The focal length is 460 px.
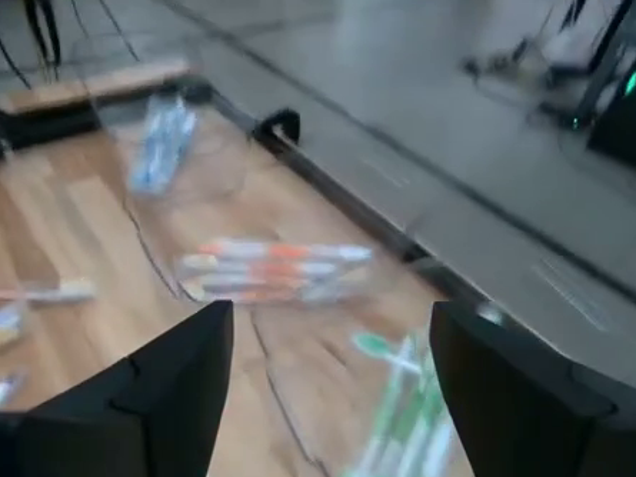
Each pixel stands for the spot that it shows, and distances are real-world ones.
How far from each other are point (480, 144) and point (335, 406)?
241.7 centimetres

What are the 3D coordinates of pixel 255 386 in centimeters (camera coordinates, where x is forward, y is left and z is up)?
(40.1, 5.5, -12.9)

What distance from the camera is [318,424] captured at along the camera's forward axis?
38.2cm

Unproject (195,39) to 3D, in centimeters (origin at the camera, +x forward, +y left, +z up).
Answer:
(319.2, 86.2, 139.3)

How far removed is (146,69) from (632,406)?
0.873 metres

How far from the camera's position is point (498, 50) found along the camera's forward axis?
3.643 metres

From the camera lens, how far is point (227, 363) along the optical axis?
10.0 centimetres

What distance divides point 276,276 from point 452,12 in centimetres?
447.2

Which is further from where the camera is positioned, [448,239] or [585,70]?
[585,70]

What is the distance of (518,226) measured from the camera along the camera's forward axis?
2071 mm

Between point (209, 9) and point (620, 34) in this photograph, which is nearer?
point (620, 34)

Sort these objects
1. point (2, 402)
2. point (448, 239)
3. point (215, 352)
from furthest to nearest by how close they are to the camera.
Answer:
1. point (448, 239)
2. point (2, 402)
3. point (215, 352)

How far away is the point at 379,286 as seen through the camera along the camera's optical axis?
1.652 feet

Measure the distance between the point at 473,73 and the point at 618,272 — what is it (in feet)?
6.095

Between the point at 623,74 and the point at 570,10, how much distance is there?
3.139ft

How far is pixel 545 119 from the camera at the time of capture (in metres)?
2.882

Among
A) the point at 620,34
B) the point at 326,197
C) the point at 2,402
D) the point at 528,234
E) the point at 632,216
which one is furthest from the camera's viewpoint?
the point at 620,34

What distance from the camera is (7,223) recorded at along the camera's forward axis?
502 millimetres

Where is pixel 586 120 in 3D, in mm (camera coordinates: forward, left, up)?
(2839, -1586, 698)

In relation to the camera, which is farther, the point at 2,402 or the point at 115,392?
the point at 2,402

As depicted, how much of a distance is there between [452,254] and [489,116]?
2549 mm

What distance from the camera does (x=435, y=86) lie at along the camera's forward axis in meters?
3.044

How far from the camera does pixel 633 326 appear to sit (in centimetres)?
170.9
